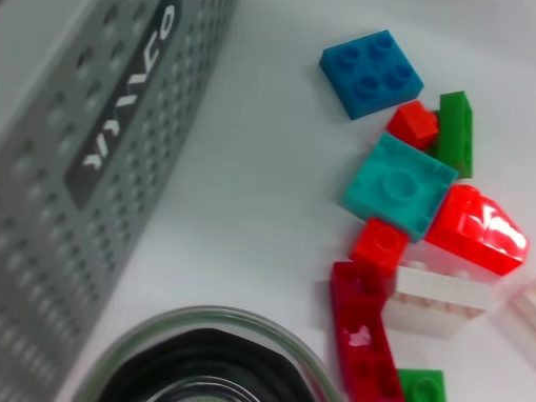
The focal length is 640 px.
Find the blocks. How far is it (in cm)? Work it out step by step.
Location: (400, 185)
Opposite edges: (360, 167), (437, 210)
Apparent size = sqrt((437 - 360)^2 + (210 - 167)^2) = 88 px
Physical size ≈ 3.1 cm
Depth = focal length * physical size / apparent size = 640 * 3.1 / 88 = 22.5 cm
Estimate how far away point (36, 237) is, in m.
0.120
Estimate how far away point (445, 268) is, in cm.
23.5
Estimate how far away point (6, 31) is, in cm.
8.0
